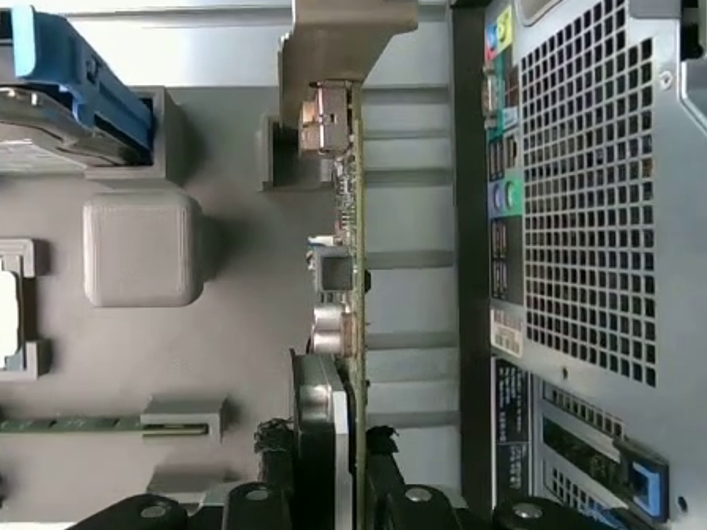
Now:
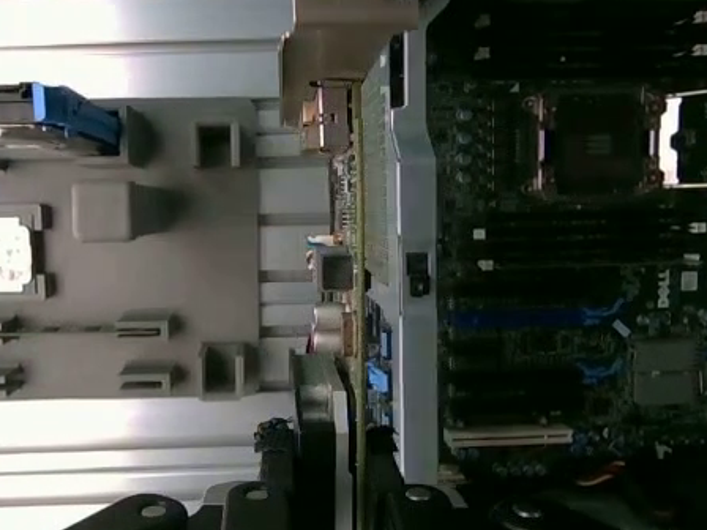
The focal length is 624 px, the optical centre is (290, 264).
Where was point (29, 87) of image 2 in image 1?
[6, 17]
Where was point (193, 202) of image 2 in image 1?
[254, 236]
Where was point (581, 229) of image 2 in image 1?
out of view
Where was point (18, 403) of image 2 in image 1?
out of view
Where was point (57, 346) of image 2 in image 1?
[54, 446]
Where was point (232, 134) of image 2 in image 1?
hidden
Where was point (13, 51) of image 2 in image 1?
hidden
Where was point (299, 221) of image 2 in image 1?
[406, 265]
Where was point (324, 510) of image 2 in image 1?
moved
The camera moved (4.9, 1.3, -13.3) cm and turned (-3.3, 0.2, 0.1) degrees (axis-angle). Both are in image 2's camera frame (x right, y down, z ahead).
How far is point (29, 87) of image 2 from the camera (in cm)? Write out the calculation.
Same point in image 1: (6, 17)
Lens distortion: small
With the camera's turn undone = (6, 17) rotated by (3.3, -0.2, -0.1) degrees = (-4, -26)
Parallax in y = -26 − 87 = -113 px
Pixels from centre = -26 − 264 = -290 px
Depth = (focal length × move down − pixels from centre × move ahead) / parallax = (624 × 1.3 − (-290) × (-13.3)) / (-113) = (811.2 − 3857) / (-113) = -3045.8 / (-113) = 27.0 cm
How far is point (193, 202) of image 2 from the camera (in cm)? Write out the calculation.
Same point in image 1: (254, 236)
Lens distortion: small
With the camera's turn undone = (254, 236) rotated by (3.3, -0.2, -0.1) degrees = (252, 200)
Parallax in x = 252 − 193 = 59 px
Pixels from centre = 252 − 290 = -38 px
Depth = (focal length × move right − pixels from centre × move ahead) / parallax = (624 × 4.9 − (-38) × (-13.3)) / 59 = (3057.6 − 505.4) / 59 = 2552.2 / 59 = 43.3 cm
